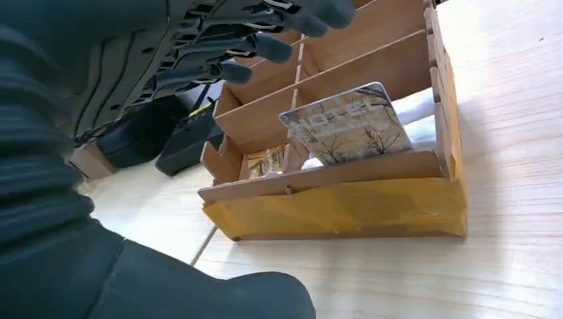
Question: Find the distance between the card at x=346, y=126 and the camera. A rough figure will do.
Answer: 14 centimetres

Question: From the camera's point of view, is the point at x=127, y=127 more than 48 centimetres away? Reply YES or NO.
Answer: YES

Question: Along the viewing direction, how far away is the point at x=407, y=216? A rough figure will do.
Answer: 17 centimetres

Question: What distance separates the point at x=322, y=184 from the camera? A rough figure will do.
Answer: 18 centimetres

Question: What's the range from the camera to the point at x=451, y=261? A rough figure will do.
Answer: 15 centimetres

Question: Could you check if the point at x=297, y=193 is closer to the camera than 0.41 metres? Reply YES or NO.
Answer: YES

